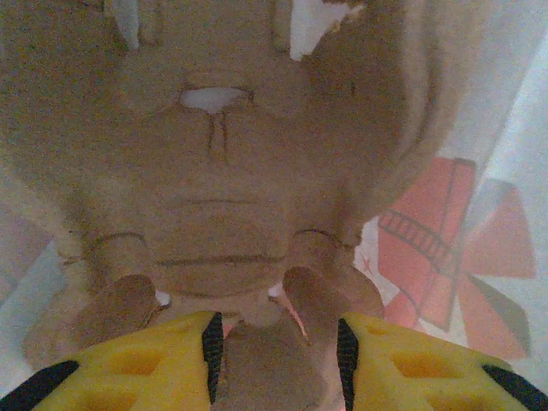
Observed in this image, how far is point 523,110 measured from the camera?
0.16 meters

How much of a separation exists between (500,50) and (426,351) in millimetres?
141

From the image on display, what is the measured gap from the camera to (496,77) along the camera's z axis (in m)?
0.15

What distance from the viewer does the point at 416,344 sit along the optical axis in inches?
2.74

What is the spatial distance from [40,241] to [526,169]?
233mm

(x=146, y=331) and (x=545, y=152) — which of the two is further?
(x=545, y=152)

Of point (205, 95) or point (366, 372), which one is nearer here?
point (366, 372)

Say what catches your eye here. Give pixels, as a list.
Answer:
- brown pulp cup carrier (214, 197)

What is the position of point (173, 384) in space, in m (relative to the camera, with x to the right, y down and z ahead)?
(-0.017, 0.031, 0.056)

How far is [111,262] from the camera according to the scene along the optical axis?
111mm

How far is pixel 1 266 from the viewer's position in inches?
5.02

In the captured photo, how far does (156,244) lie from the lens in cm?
10.8

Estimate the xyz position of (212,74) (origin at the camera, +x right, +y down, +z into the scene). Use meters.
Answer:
(-0.022, -0.047, 0.118)

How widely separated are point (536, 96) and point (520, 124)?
0.01 metres

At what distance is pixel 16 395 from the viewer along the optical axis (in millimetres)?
54

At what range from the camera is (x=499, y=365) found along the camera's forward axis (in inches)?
2.44

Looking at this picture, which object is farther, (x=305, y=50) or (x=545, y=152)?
(x=545, y=152)
